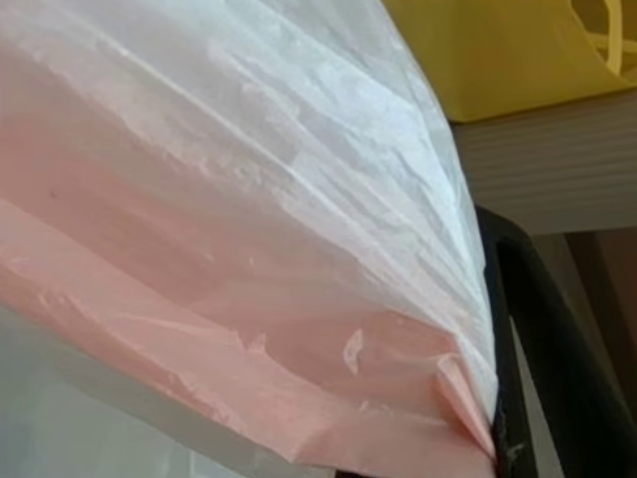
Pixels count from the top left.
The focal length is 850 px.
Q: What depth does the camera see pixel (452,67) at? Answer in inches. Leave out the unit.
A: 31.3
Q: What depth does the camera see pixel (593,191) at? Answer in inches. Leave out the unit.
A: 30.3
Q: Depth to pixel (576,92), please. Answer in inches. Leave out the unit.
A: 28.9
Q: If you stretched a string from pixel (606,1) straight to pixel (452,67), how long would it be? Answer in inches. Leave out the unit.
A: 6.1
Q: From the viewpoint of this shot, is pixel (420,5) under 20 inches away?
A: no
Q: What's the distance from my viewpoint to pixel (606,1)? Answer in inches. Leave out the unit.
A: 27.4
